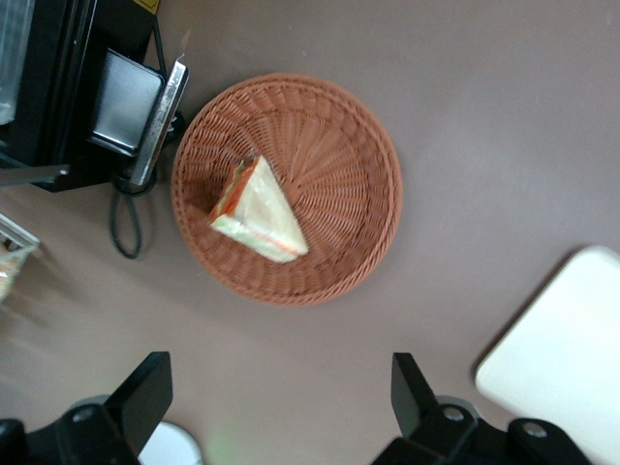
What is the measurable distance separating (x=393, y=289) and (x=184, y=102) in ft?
1.284

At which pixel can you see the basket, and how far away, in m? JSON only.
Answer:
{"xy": [358, 194], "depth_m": 0.503}

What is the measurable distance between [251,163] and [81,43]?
215 millimetres

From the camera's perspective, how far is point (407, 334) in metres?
0.566

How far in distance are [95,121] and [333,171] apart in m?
0.301

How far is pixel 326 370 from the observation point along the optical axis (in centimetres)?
59.3

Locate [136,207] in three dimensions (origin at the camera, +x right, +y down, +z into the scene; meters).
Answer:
(-0.259, -0.044, 0.548)

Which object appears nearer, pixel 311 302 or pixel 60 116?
pixel 60 116

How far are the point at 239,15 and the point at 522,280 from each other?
522 millimetres

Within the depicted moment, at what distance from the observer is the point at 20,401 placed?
2.142 feet

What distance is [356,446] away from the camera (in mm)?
625

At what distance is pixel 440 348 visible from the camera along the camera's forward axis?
0.568 metres

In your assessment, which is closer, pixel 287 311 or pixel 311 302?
pixel 311 302

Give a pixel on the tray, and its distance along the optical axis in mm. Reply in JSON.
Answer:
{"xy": [572, 359], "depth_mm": 553}

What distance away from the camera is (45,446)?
9.8cm

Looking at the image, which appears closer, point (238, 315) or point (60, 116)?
point (60, 116)

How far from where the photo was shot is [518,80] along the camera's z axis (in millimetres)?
466

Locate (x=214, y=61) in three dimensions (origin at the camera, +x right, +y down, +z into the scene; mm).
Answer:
(-128, -229, 487)

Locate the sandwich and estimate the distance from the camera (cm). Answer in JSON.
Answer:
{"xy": [257, 213], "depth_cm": 42.9}

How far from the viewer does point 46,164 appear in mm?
405
